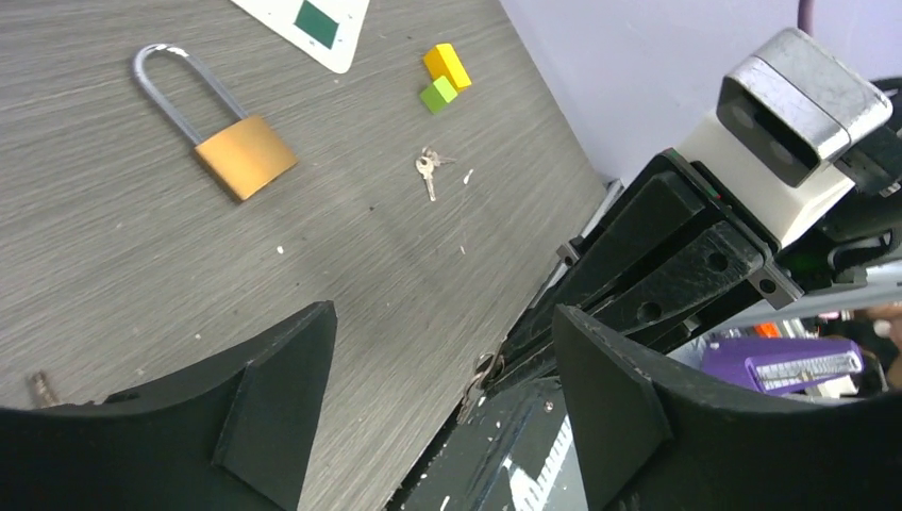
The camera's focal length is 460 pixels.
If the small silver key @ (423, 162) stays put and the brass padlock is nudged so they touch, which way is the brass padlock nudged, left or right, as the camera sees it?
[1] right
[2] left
[1] right
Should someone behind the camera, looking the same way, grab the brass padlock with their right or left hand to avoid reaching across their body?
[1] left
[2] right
[1] left
